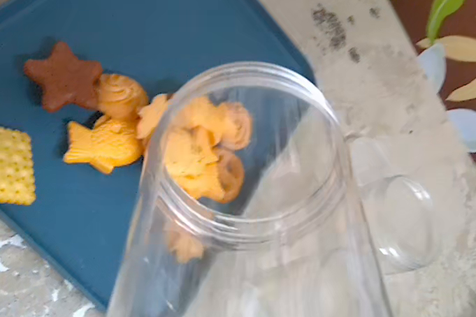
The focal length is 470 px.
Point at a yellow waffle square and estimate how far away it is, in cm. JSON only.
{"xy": [3, 147], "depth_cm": 28.1}
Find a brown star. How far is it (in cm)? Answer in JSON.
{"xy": [63, 75], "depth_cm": 31.7}
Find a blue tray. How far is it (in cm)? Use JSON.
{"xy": [152, 8], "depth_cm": 40.2}
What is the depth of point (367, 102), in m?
0.550
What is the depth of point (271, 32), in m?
0.479
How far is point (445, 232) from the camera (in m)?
0.560
